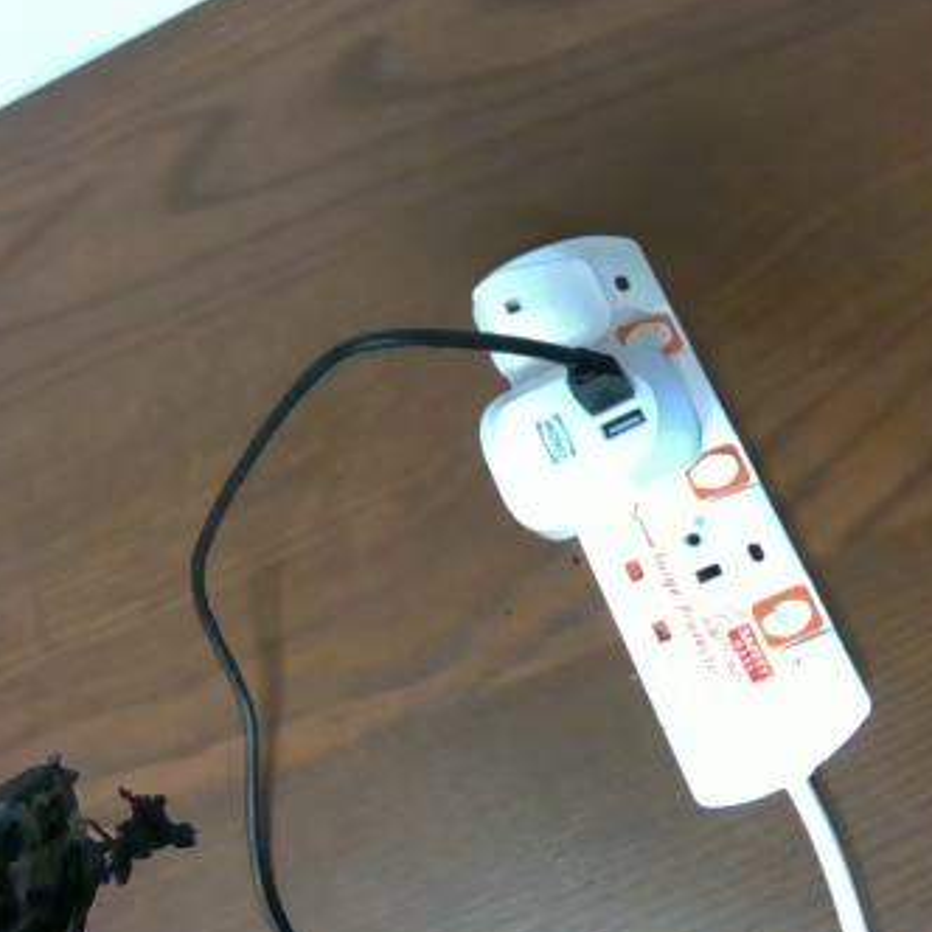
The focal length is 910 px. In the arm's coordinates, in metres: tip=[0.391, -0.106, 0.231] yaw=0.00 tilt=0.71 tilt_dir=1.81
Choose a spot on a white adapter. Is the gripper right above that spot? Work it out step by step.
White adapter: pixel (624, 475)
Where the gripper would land: (645, 758)
Offset right in the picture ≈ 0.000 m
Offset up in the picture ≈ 0.089 m
Picture right, in the arm's axes = (cos(yaw), sin(yaw)) = (cos(0.00), sin(0.00)) = (1.000, 0.000)
Picture up, in the arm's axes = (-sin(yaw), cos(yaw)) = (0.000, 1.000)
Move = offset right × picture right + offset up × picture up = 0.000 × (1.000, 0.000) + 0.089 × (0.000, 1.000) = (0.000, 0.089) m
Target = tip + move = (0.391, -0.106) + (0.000, 0.089) = (0.391, -0.017) m
Length of the move = √(0.000² + 0.089²) = 0.089 m
Lined up (within 0.02 m)? 0.089 ≥ 0.02, so no
